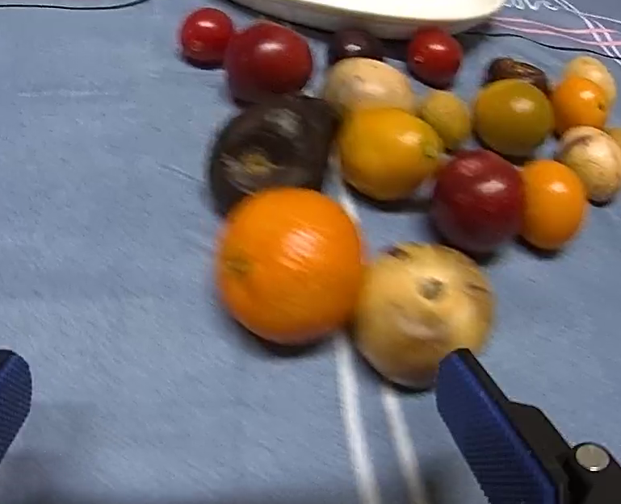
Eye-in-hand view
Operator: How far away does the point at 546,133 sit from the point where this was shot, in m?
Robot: 0.221
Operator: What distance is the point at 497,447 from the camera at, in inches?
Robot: 3.4
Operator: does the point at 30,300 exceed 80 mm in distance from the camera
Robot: Yes.
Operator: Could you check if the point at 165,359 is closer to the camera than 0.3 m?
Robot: Yes.
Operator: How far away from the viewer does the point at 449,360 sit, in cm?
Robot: 11.0
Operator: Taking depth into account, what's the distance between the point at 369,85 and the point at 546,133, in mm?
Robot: 93
